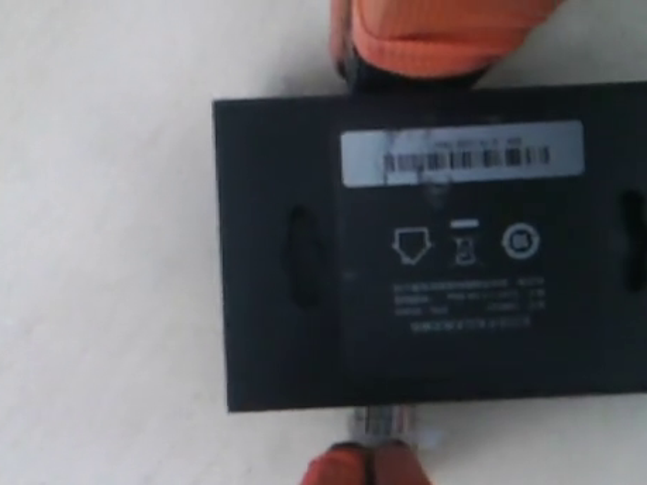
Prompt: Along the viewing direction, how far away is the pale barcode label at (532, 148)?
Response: I'd estimate 10.3cm.

